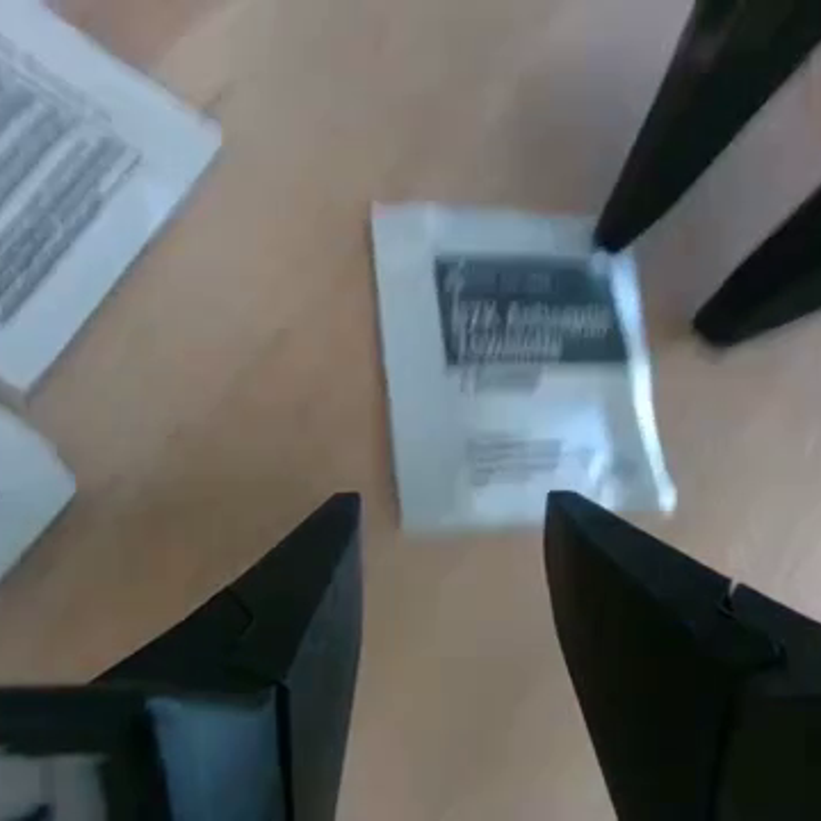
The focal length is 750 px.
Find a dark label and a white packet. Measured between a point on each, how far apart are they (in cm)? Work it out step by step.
Dark label: pixel (527, 309), depth ≈ 13.5 cm
White packet: pixel (518, 366), depth ≈ 13.2 cm
Offset across the image ≈ 1.1 cm
Depth offset = 13.5 - 13.2 = 0.3 cm
Straight-line distance = √(offset across the image² + depth offset²) = √(1.1² + 0.3²) = 1.1 cm
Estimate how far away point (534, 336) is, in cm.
13.4
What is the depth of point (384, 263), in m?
0.128
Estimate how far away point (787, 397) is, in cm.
15.2
